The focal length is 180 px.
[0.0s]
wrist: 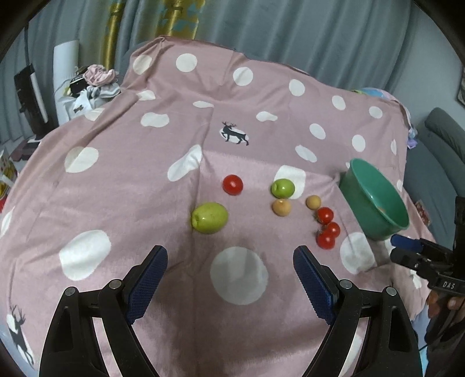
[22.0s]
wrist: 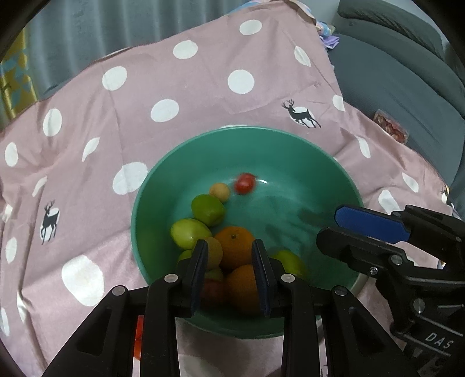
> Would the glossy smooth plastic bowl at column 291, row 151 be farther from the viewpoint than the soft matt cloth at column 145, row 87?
nope
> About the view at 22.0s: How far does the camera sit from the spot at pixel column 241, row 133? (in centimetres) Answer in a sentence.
It's 20.2 centimetres away.
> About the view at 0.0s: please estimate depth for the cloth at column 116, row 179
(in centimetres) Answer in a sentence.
It's 22.3 centimetres away.
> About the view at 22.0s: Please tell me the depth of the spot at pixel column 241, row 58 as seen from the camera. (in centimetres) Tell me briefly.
Roughly 36.2 centimetres from the viewpoint.
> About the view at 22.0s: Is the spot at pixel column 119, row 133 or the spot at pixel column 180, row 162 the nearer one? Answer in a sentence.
The spot at pixel column 180, row 162 is nearer the lens.
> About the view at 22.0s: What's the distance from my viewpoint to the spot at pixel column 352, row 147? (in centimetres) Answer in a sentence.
It's about 30.9 centimetres away.
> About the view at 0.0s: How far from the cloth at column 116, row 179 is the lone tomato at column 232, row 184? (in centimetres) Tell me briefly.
Around 17.4 centimetres.
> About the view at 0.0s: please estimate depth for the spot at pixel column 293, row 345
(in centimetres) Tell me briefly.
13.3 centimetres or so.
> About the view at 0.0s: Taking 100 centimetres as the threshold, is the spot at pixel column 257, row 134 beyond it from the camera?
nope
